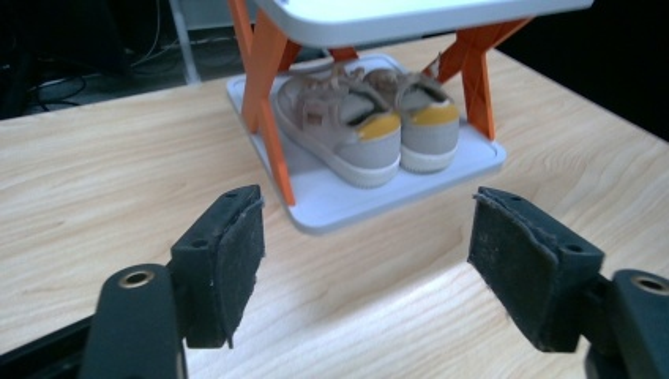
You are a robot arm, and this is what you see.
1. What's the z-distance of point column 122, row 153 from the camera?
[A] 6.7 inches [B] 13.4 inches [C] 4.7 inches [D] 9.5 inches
B
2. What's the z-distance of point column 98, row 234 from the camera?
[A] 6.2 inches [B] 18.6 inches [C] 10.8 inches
C
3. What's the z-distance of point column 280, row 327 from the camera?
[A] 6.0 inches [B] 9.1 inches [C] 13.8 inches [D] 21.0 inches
B
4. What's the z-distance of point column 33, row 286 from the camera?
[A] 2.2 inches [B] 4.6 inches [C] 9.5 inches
C
